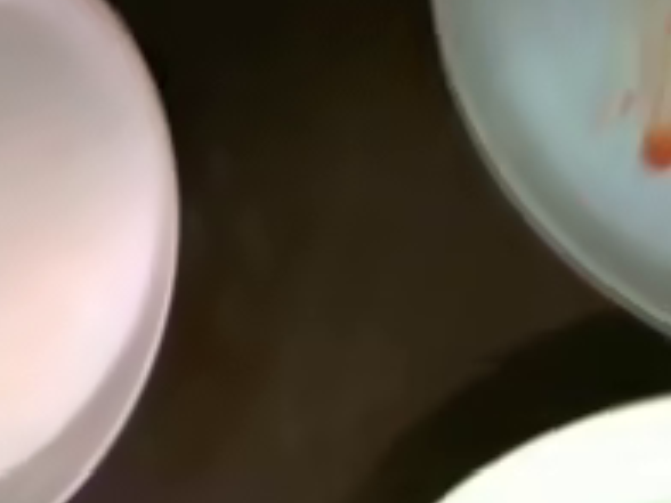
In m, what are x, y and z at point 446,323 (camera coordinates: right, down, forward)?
(0.024, 0.016, 0.274)

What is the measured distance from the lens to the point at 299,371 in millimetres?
280

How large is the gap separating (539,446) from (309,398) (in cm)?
5.9

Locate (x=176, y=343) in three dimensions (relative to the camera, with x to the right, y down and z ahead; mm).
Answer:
(-41, 24, 289)

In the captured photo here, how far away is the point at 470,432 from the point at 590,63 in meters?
0.087

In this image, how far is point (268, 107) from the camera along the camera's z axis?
11.54 inches

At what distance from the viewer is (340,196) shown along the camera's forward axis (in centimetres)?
28.5

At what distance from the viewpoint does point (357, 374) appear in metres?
0.277

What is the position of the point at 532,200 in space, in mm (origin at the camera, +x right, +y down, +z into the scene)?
(41, -12, 260)

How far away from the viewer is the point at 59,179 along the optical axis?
30.3 centimetres

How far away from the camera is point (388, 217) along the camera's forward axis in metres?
0.282

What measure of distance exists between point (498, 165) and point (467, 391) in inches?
2.06

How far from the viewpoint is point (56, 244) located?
0.301 m

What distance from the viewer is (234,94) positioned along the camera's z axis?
29.6cm

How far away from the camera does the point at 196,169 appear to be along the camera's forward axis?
295 millimetres

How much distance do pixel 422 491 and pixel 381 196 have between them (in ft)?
0.230

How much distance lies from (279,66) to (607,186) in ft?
0.280
